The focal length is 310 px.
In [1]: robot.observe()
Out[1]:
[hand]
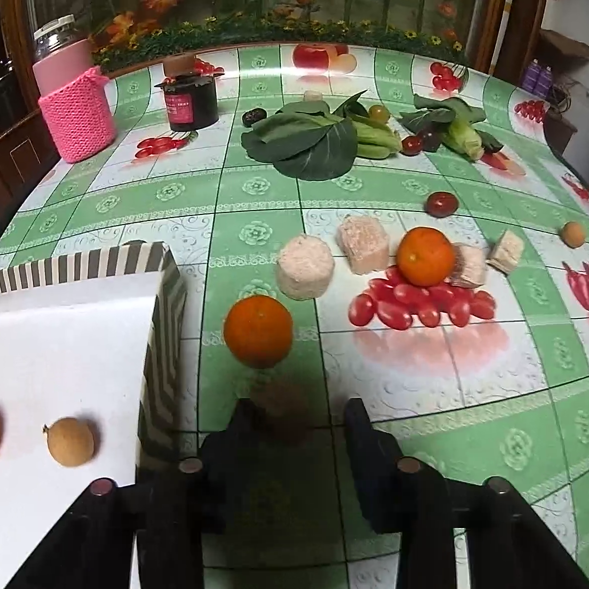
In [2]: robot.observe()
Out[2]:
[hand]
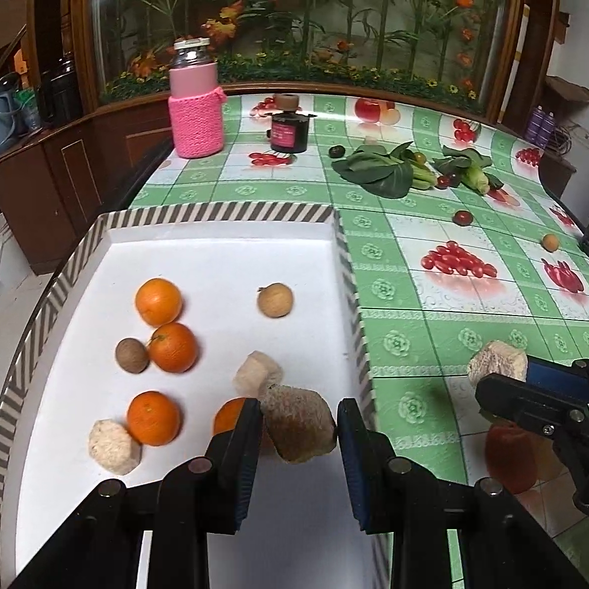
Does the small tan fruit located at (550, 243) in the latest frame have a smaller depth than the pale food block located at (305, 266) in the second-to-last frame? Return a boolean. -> false
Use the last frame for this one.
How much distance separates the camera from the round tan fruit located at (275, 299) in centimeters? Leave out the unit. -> 20.4
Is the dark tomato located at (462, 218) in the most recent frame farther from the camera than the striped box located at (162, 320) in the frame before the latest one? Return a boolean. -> true
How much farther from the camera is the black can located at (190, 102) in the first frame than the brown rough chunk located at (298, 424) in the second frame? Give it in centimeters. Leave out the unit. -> 13.1
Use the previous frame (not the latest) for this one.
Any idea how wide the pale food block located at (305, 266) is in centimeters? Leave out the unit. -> 2.8
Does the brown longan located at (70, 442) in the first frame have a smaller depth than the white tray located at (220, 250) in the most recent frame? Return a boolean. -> true
